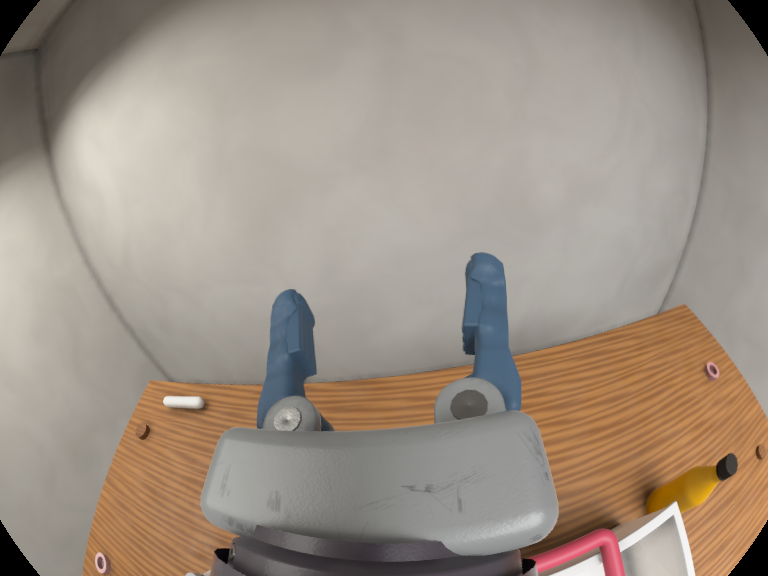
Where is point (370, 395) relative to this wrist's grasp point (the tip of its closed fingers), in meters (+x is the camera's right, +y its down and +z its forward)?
(-0.025, 0.198, 0.350)

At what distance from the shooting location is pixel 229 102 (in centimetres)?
58.7

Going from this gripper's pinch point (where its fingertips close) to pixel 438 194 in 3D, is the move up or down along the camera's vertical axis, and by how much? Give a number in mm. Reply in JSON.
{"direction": "up", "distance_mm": 291}

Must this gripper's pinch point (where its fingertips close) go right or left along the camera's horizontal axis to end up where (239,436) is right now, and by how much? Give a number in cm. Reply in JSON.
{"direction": "left", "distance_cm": 3.3}

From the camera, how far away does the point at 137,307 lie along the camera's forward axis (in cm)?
103.1

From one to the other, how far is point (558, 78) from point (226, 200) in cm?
116.5

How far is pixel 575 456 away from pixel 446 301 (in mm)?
779

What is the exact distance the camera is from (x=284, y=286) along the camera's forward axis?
3.214 ft

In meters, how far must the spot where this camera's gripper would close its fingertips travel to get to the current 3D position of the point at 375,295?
0.891

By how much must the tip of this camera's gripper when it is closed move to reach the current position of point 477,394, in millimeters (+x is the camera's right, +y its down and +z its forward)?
(23, 26, -62)

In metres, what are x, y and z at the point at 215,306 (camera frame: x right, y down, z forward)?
(-0.742, 0.081, 1.031)

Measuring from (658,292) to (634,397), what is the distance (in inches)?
57.14

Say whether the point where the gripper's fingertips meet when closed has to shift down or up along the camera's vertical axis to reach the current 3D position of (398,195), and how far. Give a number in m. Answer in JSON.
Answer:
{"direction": "up", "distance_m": 0.285}

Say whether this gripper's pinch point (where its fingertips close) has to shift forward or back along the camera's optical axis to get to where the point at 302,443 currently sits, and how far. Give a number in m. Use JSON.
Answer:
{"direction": "back", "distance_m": 0.077}

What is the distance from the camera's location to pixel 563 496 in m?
0.247

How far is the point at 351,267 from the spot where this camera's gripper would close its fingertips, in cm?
82.9

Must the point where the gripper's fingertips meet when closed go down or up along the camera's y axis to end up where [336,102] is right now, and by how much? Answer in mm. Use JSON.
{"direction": "up", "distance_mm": 519}

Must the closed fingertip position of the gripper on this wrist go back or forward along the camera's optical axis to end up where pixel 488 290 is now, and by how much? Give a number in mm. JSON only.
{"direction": "back", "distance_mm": 30}

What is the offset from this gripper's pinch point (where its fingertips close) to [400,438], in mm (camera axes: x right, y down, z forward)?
(3, 26, -79)

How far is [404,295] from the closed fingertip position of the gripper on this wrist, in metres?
0.897
